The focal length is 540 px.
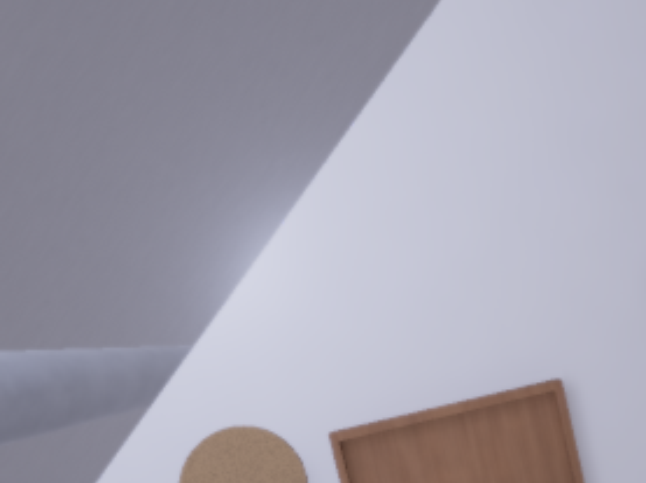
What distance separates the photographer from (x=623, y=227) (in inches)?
14.75

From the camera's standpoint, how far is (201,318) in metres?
1.219

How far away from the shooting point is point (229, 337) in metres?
0.405

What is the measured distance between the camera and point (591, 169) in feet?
1.268

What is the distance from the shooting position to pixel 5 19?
139.8cm

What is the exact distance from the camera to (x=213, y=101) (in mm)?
1300

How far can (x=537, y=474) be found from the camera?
34.7 centimetres
